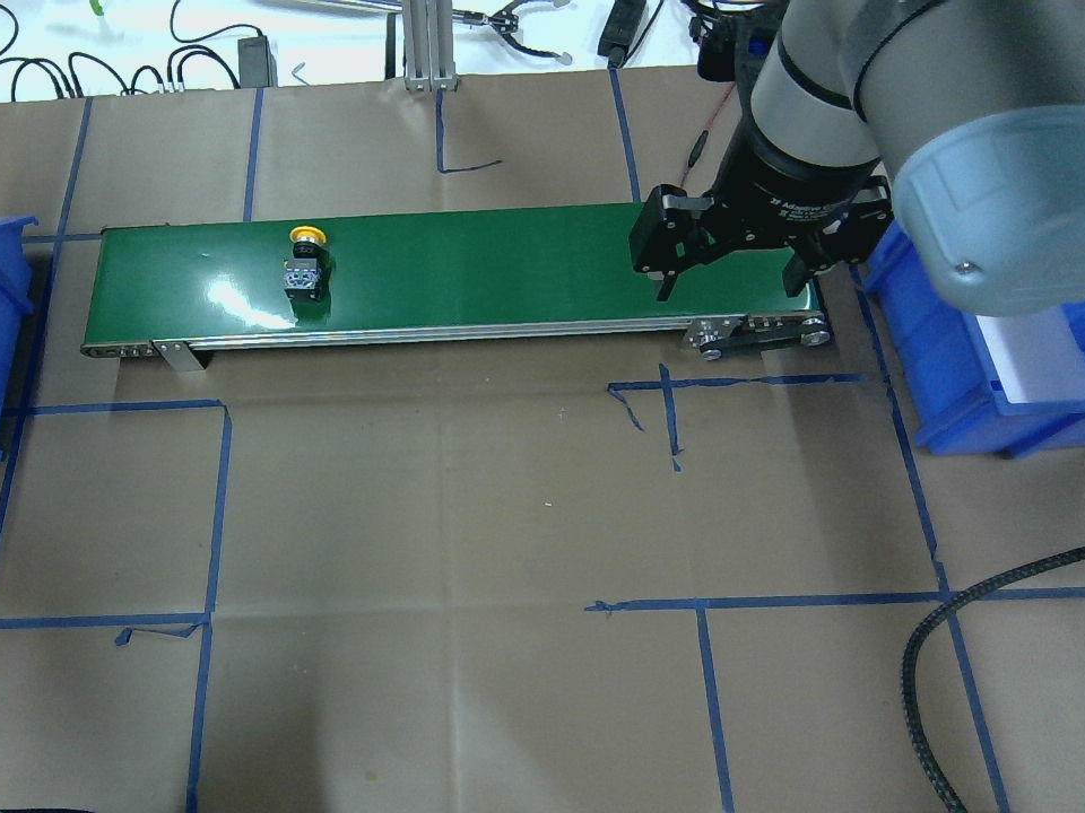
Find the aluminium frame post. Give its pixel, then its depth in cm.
(430, 68), 103.8 cm
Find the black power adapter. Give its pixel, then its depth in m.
(258, 64), 1.204 m
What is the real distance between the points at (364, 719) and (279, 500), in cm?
23.9
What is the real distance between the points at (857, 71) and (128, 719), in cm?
77.7
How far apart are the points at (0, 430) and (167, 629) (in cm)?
30.7
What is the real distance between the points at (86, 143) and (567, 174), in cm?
65.0
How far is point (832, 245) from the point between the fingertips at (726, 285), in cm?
7.4
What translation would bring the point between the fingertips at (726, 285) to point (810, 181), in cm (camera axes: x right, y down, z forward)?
-1.5, -3.0, -15.8
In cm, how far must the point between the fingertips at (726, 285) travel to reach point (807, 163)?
17.1
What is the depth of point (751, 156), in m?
0.420
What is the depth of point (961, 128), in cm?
26.2
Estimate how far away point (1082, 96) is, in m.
0.246
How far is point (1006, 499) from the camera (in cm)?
80.3
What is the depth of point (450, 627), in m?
0.777
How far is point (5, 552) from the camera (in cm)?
83.6
